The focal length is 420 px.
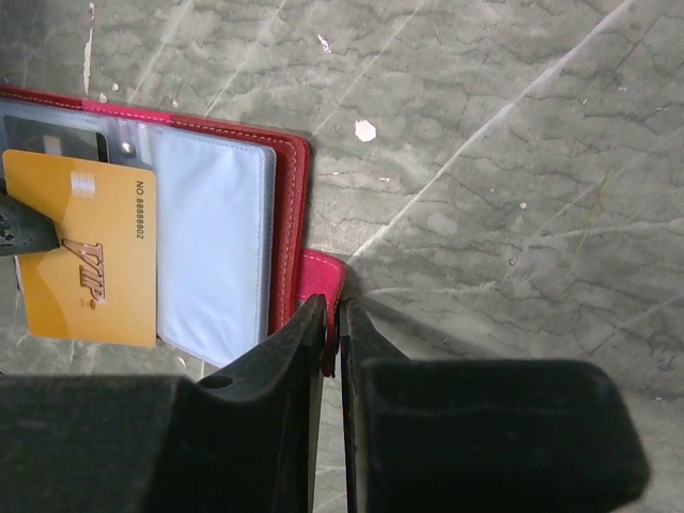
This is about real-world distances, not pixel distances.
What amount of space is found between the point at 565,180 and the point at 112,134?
0.16 meters

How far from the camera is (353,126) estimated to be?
139 millimetres

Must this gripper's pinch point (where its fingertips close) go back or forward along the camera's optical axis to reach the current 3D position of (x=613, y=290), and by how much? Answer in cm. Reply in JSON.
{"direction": "back", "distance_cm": 2.1}

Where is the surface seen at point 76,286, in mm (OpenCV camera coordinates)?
(-117, 14, 178)

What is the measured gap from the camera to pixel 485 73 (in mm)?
121

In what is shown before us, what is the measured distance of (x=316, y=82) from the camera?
0.453 feet

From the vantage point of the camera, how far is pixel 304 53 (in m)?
0.14

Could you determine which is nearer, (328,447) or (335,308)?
(335,308)

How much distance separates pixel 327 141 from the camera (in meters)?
0.14

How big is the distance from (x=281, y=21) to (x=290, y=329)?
9.9cm

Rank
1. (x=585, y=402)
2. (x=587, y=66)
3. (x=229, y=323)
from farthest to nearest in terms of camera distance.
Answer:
1. (x=229, y=323)
2. (x=587, y=66)
3. (x=585, y=402)

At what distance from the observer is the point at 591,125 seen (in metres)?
0.12

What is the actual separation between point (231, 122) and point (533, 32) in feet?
0.34

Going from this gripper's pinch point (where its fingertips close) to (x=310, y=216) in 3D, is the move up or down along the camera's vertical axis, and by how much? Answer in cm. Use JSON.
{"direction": "up", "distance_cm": 3.0}

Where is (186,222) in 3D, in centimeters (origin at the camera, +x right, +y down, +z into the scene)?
(-6.3, -1.2, 16.3)

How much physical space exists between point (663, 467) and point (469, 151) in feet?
0.41

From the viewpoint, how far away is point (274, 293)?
0.540 feet

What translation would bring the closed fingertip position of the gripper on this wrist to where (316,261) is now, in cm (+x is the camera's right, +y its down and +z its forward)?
(-0.9, -1.4, 0.7)

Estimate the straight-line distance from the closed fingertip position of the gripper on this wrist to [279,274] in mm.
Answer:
28

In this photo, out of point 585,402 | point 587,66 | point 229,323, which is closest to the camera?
point 585,402

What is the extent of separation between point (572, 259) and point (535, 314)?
22 mm

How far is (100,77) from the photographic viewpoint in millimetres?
166

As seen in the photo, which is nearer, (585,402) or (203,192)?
(585,402)

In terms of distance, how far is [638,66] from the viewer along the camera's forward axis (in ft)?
0.36

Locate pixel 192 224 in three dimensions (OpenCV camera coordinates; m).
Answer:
(-0.061, -0.011, 0.162)

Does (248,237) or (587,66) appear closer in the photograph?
(587,66)

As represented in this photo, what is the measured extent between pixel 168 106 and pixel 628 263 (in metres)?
0.17
